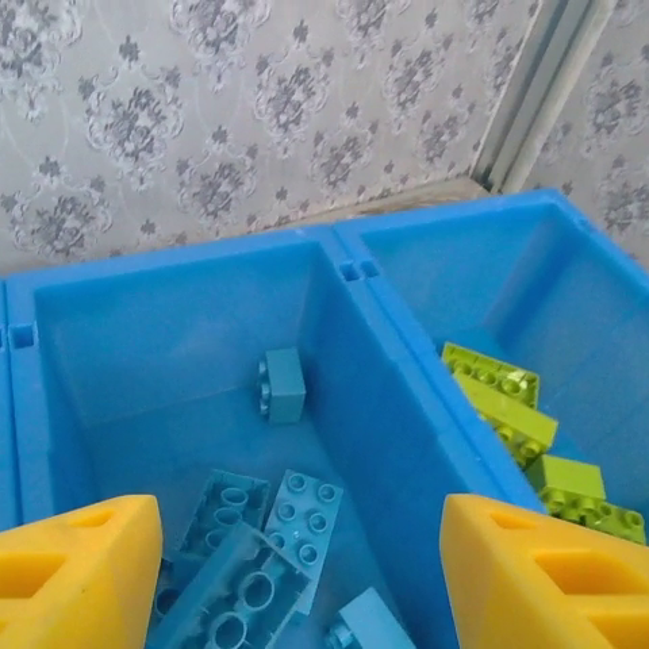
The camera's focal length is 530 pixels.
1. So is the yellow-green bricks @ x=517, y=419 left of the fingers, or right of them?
Should be right.
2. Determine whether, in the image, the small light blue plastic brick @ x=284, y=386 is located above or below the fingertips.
In the image, the small light blue plastic brick @ x=284, y=386 is above the fingertips.
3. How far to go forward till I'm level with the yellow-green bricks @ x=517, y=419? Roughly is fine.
The yellow-green bricks @ x=517, y=419 is 18 centimeters ahead.
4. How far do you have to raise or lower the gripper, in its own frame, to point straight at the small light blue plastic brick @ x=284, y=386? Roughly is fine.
It's 9 centimeters down.
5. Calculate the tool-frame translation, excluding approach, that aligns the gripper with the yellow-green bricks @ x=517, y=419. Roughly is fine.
Move the gripper 12 centimeters right and 11 centimeters down.
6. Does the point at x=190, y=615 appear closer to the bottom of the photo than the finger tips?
Yes.
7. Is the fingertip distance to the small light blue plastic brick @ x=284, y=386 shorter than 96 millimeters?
No
